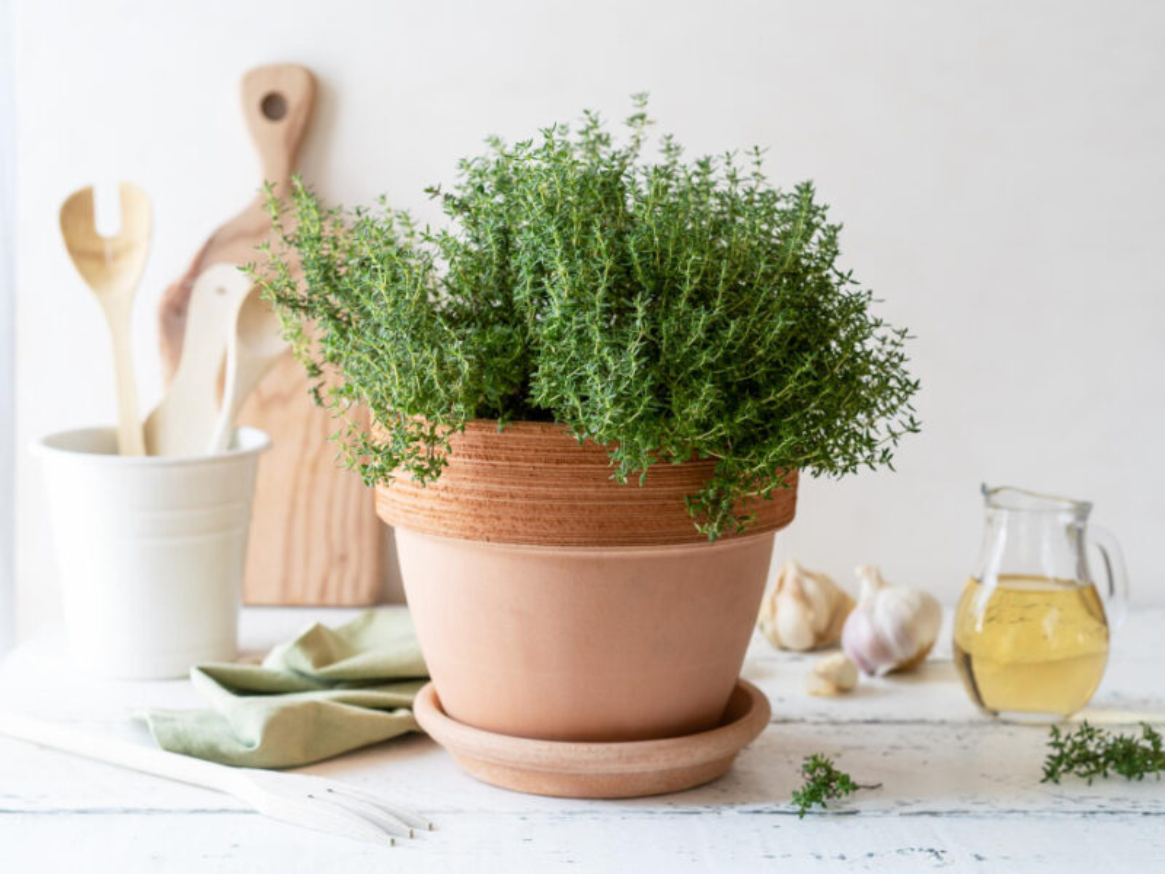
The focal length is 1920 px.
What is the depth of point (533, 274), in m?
0.860
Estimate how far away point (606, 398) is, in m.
0.826
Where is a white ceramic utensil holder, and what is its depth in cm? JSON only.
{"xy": [149, 551], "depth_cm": 110.8}
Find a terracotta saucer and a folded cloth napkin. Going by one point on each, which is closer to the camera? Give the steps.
Terracotta saucer: at (597, 756), depth ≈ 90.5 cm
Folded cloth napkin: at (305, 695), depth ≈ 103.4 cm
Depths: 90.5 < 103.4
Closer to the camera: terracotta saucer
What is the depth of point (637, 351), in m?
0.834
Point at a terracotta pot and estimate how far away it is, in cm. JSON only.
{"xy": [575, 589], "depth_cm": 89.0}
